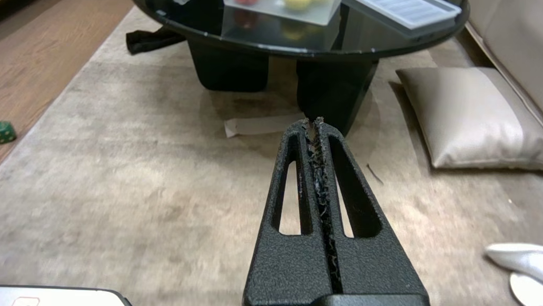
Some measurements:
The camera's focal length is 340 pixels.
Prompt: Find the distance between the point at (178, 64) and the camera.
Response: 133 centimetres, roughly.

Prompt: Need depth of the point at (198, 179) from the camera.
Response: I'd say 93 centimetres.

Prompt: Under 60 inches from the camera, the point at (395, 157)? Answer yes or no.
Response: yes

